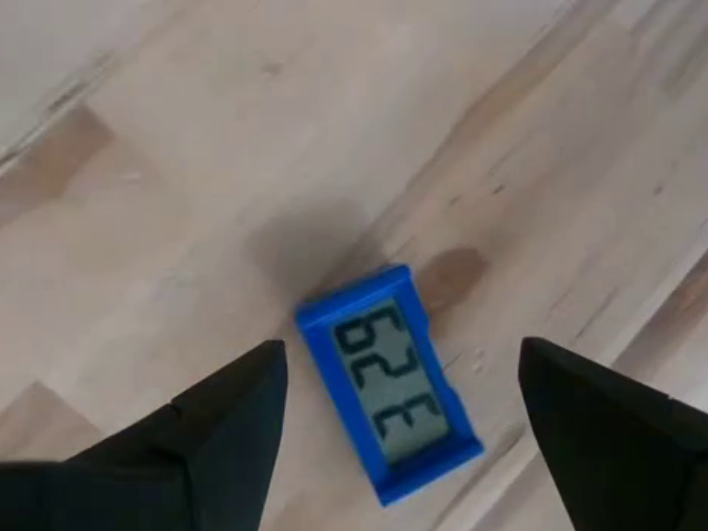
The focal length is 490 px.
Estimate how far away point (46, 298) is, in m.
0.133
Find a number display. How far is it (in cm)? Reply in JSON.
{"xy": [388, 383], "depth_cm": 14.1}
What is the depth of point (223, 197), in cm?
14.2
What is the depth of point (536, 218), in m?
0.163
